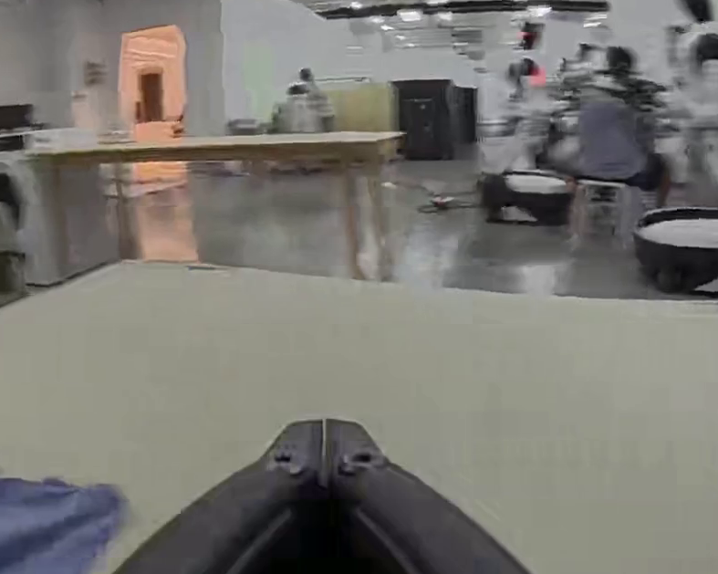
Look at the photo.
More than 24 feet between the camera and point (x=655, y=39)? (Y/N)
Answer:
N.
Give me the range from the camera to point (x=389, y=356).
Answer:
Roughly 2.7 feet from the viewpoint.
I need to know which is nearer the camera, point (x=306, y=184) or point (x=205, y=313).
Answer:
The nearer one is point (x=205, y=313).
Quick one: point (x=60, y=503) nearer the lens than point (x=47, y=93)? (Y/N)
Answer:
Y.
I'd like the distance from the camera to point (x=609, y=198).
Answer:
9.8 feet from the camera.
